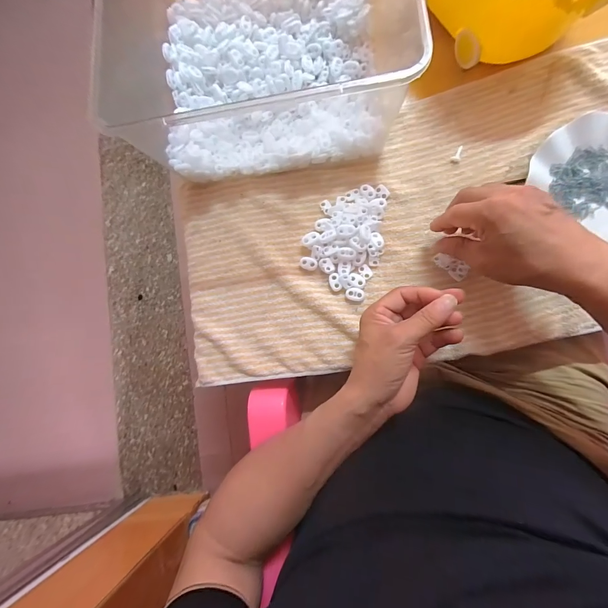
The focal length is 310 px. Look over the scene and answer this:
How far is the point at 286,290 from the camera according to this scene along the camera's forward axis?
380mm

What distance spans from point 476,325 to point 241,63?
1.425 feet

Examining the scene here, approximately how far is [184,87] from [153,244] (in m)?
0.710

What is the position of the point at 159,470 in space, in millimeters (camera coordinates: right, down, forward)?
(-409, 470, 875)

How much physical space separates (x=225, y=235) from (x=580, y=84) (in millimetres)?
460

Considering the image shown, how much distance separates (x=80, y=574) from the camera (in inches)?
22.13

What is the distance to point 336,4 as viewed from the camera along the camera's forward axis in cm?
38.4

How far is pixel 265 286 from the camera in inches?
15.25

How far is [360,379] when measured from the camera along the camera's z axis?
28.5cm

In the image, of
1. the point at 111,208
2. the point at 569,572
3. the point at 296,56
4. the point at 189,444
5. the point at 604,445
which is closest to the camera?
the point at 569,572

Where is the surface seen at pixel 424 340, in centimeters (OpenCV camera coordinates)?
(12.3, 3.8, 31.7)

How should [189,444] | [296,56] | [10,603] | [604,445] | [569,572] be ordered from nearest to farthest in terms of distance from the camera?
[569,572] → [604,445] → [296,56] → [10,603] → [189,444]

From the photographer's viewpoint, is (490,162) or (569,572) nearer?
(569,572)

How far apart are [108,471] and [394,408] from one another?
125.0 centimetres

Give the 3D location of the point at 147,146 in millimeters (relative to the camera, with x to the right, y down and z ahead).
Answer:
(-172, -173, 339)

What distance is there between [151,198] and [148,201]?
1.4 cm

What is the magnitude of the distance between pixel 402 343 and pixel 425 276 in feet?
0.410

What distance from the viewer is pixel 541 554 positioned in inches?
8.09

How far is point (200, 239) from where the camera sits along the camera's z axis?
403mm

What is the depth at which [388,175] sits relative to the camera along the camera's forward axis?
382 mm

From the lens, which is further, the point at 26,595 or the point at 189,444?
the point at 189,444

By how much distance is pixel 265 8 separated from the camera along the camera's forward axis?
1.346 feet

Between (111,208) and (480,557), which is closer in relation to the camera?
(480,557)
